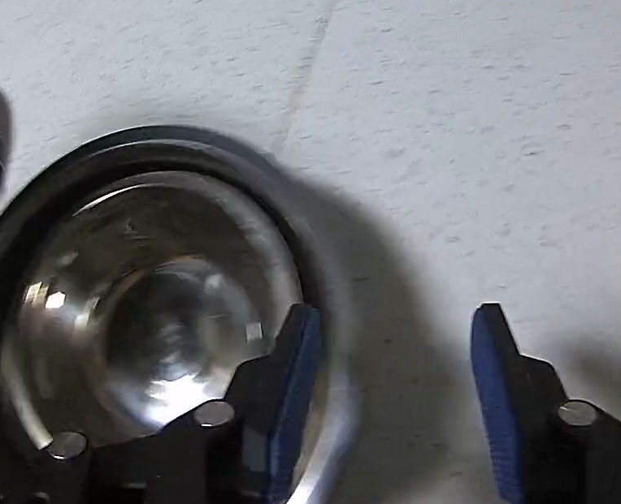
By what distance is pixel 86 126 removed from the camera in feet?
0.911

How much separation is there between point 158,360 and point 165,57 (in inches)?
7.34

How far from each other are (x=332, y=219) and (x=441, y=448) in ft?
0.353

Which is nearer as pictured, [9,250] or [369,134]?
[9,250]

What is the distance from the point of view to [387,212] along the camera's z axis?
0.217m

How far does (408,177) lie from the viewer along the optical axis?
22.2cm

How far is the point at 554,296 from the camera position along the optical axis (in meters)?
0.188

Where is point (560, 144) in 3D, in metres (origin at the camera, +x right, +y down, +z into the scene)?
(0.118, -0.050, 0.212)

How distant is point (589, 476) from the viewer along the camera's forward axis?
61 mm

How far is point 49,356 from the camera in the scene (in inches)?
7.62

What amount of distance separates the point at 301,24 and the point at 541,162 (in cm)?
16.0

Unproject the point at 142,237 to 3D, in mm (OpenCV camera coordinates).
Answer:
(-73, -5, 209)

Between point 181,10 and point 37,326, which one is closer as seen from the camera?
point 37,326

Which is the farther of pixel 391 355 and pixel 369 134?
pixel 369 134

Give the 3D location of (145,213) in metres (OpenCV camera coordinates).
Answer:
(-0.070, -0.015, 0.203)

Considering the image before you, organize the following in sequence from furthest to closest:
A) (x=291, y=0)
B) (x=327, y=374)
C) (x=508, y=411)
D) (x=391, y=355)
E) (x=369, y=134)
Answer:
(x=291, y=0), (x=369, y=134), (x=391, y=355), (x=327, y=374), (x=508, y=411)

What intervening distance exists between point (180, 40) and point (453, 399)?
0.257 metres

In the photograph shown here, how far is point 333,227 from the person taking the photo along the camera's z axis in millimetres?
220

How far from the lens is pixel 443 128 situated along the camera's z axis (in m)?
0.228

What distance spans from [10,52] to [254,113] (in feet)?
0.830

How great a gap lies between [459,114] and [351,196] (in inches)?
2.68

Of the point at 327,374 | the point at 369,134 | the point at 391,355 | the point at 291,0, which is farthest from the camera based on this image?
the point at 291,0

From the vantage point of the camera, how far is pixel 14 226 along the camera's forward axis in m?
0.196
